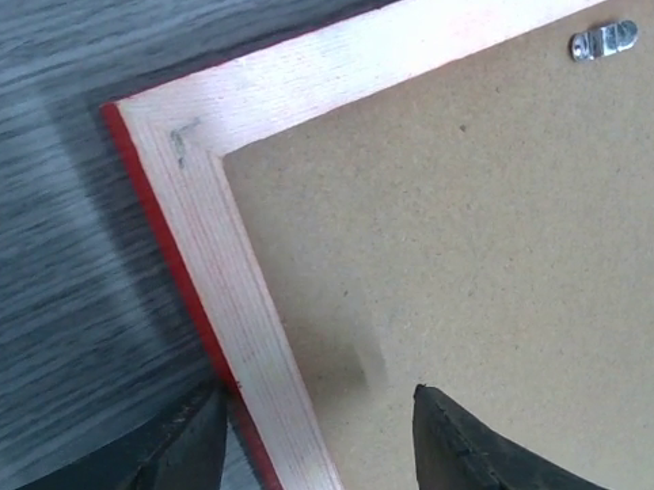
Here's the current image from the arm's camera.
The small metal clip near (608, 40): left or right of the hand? right
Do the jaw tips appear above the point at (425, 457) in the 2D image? yes
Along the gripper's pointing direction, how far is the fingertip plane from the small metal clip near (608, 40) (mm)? 90
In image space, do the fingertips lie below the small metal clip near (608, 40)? yes
